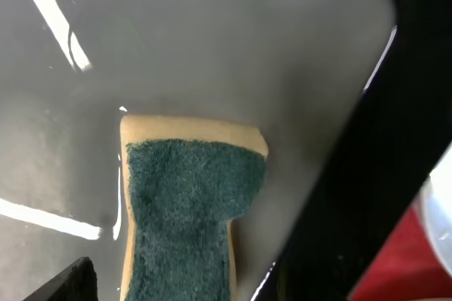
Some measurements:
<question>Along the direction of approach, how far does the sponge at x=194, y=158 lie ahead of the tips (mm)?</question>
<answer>20</answer>
